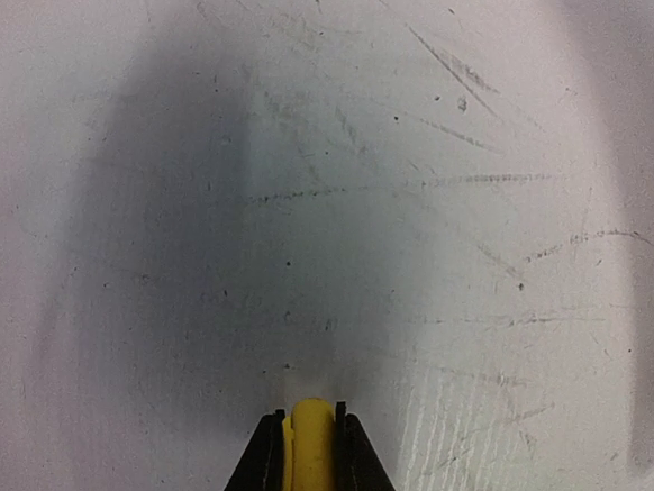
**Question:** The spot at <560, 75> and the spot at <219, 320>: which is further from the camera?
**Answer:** The spot at <560, 75>.

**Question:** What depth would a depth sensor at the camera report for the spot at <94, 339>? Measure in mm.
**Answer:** Approximately 92 millimeters.

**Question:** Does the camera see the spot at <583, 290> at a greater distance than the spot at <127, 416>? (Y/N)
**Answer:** Y.

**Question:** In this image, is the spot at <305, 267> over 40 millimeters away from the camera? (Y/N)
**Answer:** Y.

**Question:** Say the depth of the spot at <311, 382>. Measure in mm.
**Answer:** Approximately 103 millimeters.

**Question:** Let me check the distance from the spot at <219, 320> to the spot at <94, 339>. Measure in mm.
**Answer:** Approximately 38 millimeters.

